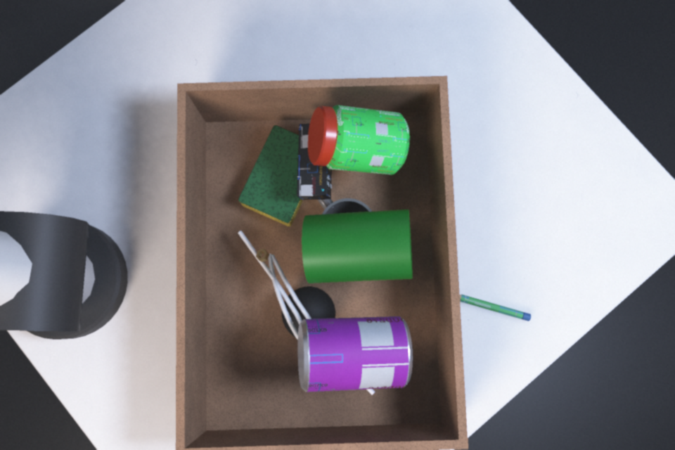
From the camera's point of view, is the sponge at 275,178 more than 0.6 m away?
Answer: Yes
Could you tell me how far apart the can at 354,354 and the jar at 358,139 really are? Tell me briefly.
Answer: Roughly 0.220 m in a straight line.
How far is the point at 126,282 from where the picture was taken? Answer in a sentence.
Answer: It's 0.822 m away.
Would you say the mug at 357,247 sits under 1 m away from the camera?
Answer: Yes
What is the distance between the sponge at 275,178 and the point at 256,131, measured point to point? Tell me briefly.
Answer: Around 0.082 m.
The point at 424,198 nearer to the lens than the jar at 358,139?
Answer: No
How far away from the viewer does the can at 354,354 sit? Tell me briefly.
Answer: Roughly 0.665 m.
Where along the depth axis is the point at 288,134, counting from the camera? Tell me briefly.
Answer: Depth: 0.820 m.
